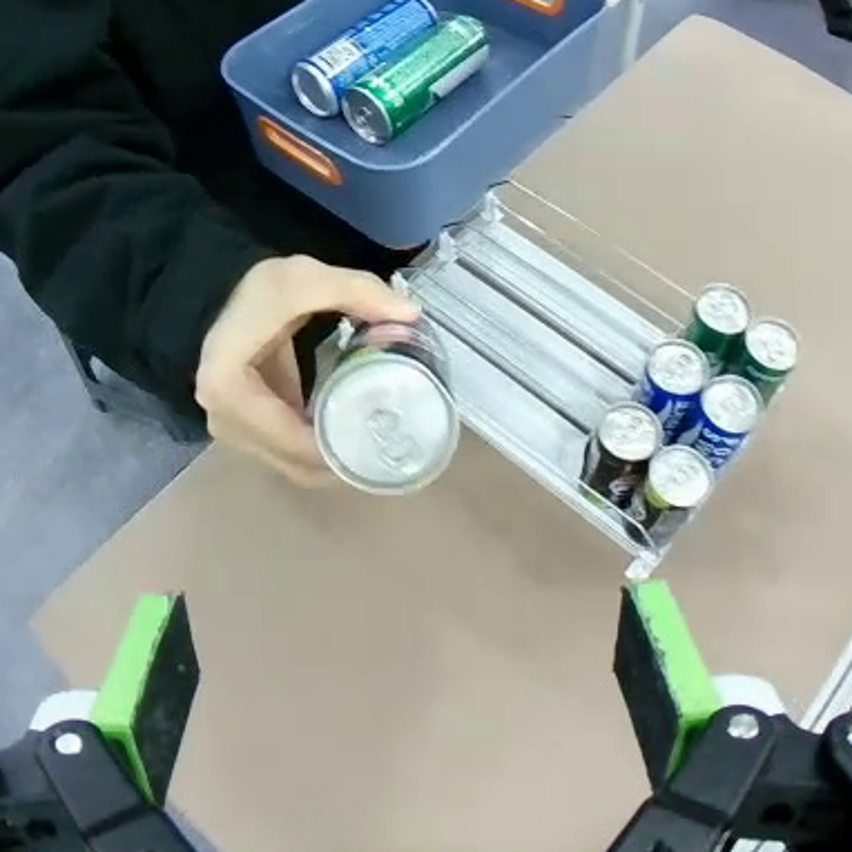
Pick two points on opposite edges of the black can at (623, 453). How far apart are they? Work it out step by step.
Actual size ≈ 4.9 cm
Edge pixels: (591, 437), (645, 464)
Size in pixels = √((645 − 591)² + (464 − 437)²) = 60 px
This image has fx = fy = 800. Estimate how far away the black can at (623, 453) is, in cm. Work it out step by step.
Depth = focal length × actual size ÷ size in pixels = 800 × 4.9 ÷ 60 = 65.3 cm
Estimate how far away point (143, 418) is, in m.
1.777
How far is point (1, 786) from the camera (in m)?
0.086
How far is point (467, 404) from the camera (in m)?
0.773
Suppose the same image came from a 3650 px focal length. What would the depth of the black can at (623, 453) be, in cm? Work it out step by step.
Depth = focal length × actual size ÷ size in pixels = 3650 × 4.9 ÷ 60 = 298.1 cm
